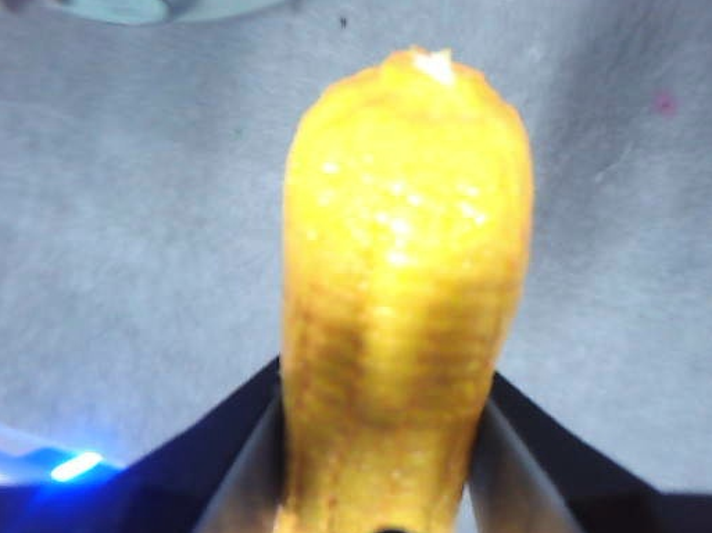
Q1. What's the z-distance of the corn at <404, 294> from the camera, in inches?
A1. 3.5

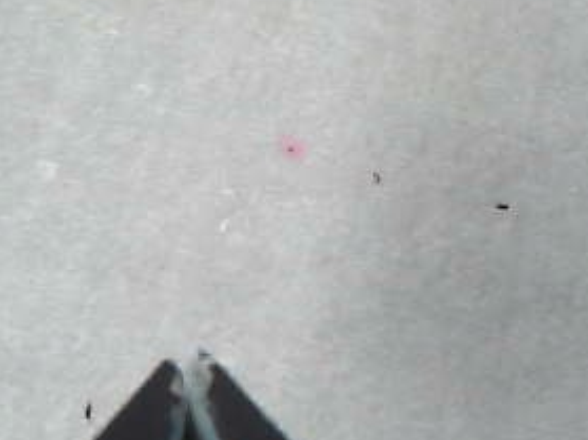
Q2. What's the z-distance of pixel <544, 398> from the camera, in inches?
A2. 14.9

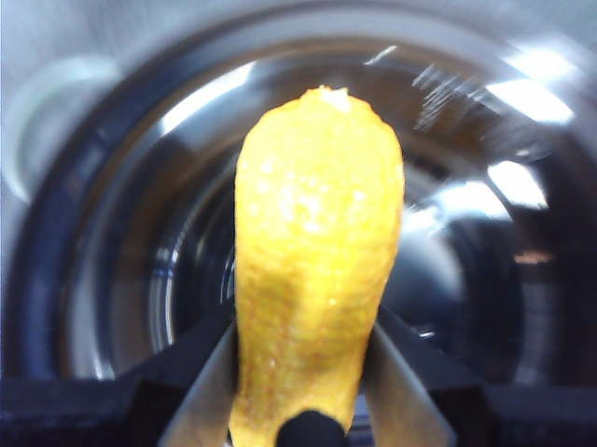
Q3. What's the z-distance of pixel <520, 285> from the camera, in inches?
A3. 8.2

